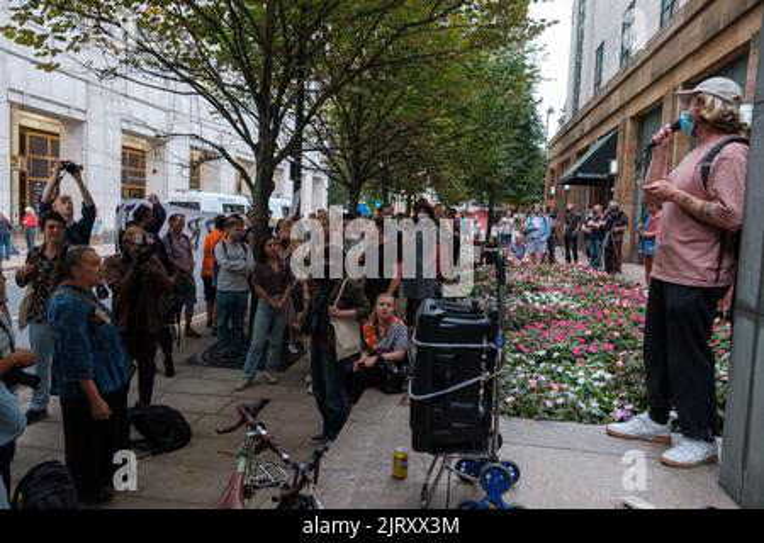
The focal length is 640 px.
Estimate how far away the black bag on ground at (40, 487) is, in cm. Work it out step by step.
Endpoints: (11, 497), (78, 497)
Physical size: about 31.0 cm
Size in pixels = 78 - 11 = 67 px
Distance = focal length * physical size / size in pixels = 640 * 31.0 / 67 = 296.1 cm
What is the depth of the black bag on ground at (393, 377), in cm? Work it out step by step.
Endpoints: (394, 360), (394, 393)
Physical size: about 27.5 cm
Size in pixels = 393 - 360 = 33 px
Distance = focal length * physical size / size in pixels = 640 * 27.5 / 33 = 533.3 cm
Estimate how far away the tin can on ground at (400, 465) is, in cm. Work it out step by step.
Endpoints: (400, 447), (399, 480)
Physical size: about 18.7 cm
Size in pixels = sqrt((400 - 399)^2 + (480 - 447)^2) = 33 px
Distance = focal length * physical size / size in pixels = 640 * 18.7 / 33 = 362.7 cm
